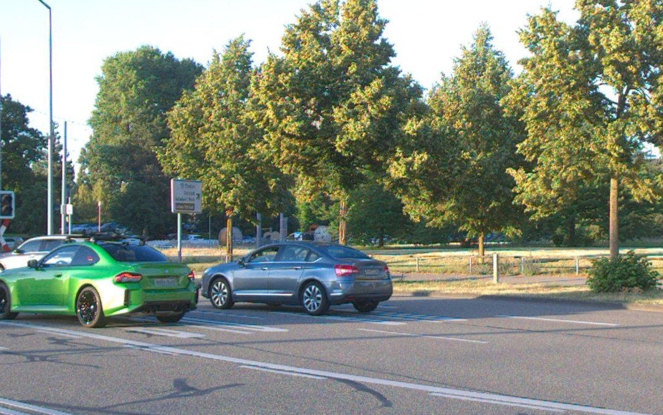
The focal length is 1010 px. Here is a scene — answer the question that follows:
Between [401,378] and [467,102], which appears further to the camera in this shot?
[467,102]

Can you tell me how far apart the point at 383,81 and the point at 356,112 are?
1350mm

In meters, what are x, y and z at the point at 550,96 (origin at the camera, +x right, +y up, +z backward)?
(5.78, 2.80, -26.29)

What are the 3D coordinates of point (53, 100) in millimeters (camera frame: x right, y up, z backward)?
(-10140, 3713, -38076)

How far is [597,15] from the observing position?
1091 inches

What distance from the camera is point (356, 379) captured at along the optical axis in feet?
35.9

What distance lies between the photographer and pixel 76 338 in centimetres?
1555

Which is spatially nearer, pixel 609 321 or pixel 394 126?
pixel 609 321

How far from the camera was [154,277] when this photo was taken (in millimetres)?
16836

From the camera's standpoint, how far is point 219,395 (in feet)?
32.3

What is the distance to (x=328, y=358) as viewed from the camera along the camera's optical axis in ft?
42.1

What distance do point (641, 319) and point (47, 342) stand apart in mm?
11340

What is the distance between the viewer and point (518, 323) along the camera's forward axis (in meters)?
18.6

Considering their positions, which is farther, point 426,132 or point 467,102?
point 467,102

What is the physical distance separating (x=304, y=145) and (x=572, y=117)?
1071cm

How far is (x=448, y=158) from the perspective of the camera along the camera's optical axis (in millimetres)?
32983

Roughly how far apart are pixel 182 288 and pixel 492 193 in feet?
73.9

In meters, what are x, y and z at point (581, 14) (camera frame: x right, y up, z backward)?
(6.32, 4.66, -25.15)

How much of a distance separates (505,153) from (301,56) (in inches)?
361

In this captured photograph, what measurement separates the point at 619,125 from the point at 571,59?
9.32 feet

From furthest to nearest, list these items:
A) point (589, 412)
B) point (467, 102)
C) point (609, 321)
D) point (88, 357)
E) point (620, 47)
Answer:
point (467, 102) → point (620, 47) → point (609, 321) → point (88, 357) → point (589, 412)

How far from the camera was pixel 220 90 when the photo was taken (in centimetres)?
4513

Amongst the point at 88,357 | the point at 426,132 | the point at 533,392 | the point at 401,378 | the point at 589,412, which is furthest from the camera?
the point at 426,132
